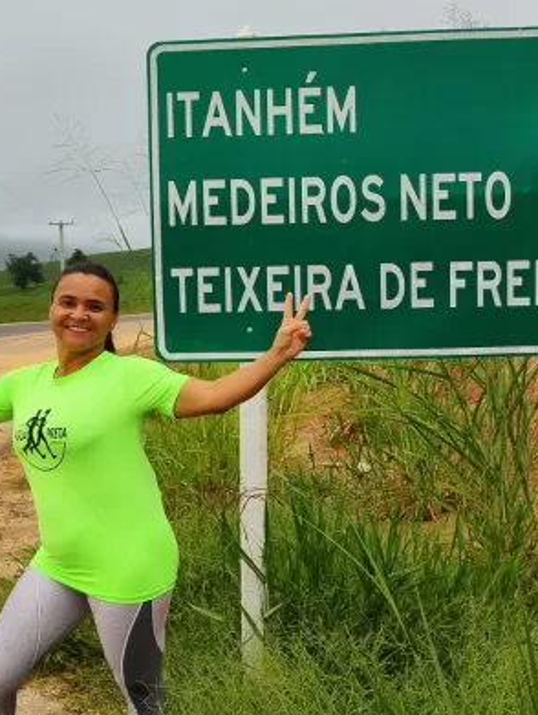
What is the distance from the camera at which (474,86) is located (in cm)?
299

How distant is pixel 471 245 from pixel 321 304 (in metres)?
0.45

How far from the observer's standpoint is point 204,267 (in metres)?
3.04

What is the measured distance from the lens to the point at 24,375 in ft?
9.01

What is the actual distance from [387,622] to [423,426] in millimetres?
747

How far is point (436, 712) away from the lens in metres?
2.24

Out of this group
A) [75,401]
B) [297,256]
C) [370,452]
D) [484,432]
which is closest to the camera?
[75,401]

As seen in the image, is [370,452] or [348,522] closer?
[348,522]

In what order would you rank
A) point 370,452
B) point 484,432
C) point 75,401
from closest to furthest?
point 75,401 < point 484,432 < point 370,452

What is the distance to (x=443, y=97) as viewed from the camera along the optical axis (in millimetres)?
2988

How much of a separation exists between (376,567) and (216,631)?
0.65 meters

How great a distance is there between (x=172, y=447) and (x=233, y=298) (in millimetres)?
2971

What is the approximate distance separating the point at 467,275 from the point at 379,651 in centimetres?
108

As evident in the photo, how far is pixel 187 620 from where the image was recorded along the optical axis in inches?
141

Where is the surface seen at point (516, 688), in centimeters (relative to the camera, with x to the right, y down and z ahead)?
(54, 73, 233)

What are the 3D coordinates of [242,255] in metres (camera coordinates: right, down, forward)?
(-0.07, -0.29, 3.02)

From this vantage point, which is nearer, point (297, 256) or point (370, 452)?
point (297, 256)

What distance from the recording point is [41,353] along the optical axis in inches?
823

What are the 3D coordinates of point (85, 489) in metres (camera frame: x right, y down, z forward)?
(-0.43, 0.31, 2.55)

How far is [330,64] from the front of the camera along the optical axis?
9.82 ft

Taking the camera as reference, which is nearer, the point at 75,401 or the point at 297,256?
the point at 75,401

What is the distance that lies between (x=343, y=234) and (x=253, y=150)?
342 mm

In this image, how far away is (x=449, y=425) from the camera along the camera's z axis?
12.0 ft
